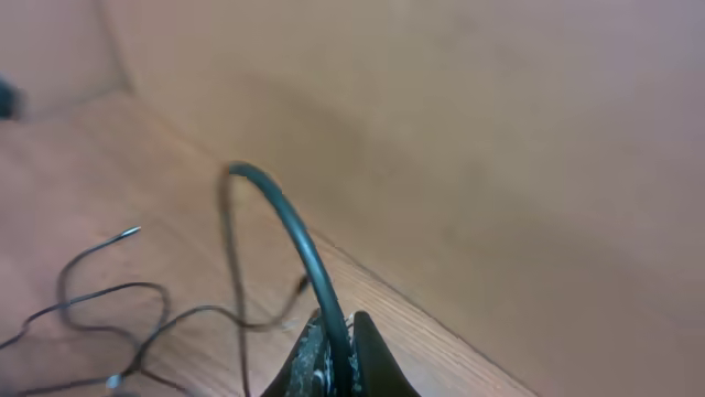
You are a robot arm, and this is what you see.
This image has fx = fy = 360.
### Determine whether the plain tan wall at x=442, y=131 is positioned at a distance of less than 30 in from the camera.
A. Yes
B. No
A.

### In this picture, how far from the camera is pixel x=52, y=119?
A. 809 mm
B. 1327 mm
A.

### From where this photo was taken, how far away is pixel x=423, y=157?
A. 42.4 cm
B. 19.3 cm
A.

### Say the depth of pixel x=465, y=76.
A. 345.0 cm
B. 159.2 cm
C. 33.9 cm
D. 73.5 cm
C.

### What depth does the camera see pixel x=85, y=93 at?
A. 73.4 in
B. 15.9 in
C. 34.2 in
C.

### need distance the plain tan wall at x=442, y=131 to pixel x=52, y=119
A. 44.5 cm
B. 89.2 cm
B.

